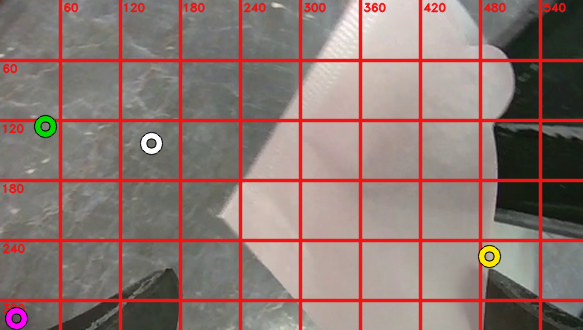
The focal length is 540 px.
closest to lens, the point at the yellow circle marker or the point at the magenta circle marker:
the point at the yellow circle marker
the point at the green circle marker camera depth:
350 mm
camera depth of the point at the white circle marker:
360 mm
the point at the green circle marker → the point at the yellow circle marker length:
298 mm
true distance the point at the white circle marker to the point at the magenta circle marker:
130 mm
